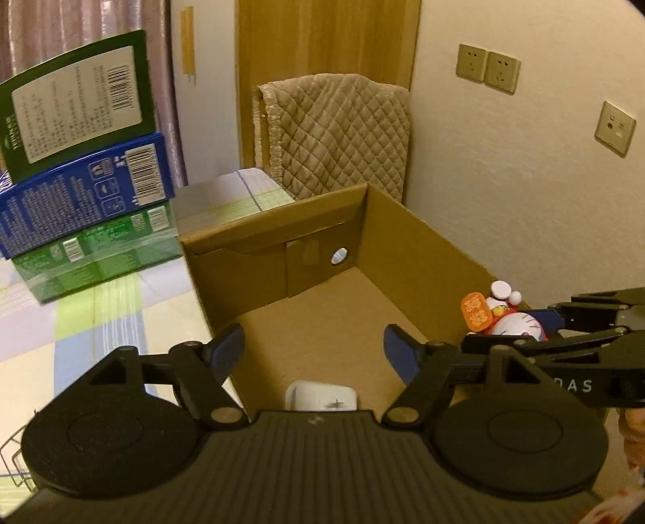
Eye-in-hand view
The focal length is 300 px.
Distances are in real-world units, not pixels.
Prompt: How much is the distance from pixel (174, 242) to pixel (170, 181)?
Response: Roughly 3.6 inches in a straight line.

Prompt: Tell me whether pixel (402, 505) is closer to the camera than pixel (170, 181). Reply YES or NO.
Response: YES

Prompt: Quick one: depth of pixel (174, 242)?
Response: 15.3 inches or so.

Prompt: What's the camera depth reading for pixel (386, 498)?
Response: About 1.5 inches.

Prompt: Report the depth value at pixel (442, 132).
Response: I'd say 28.1 inches.

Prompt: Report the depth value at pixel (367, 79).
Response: About 23.4 inches.

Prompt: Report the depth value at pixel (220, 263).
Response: Close to 11.0 inches.

